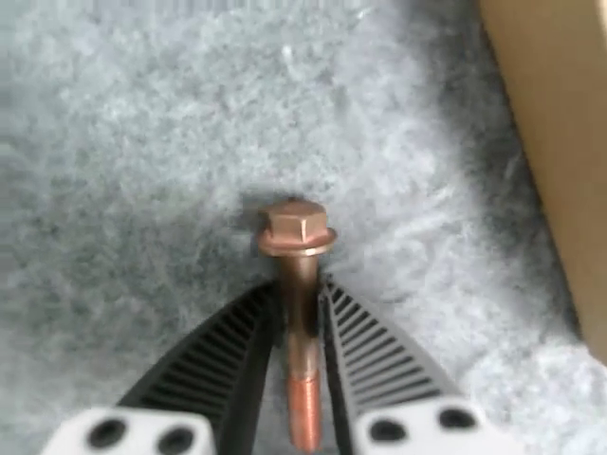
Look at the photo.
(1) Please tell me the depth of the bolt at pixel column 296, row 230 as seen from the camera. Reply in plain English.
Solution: The camera is 10.8 cm from the bolt at pixel column 296, row 230.
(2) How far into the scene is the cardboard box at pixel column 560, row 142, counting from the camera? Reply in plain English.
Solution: The cardboard box at pixel column 560, row 142 sits about 11.1 cm away.
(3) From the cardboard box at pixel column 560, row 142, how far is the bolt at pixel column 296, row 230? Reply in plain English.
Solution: About 7.2 cm, straight-line.
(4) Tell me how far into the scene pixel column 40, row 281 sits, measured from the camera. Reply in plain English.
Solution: Maybe 12.2 cm.
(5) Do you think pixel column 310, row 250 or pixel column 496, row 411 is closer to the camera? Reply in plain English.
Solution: Going with pixel column 310, row 250.
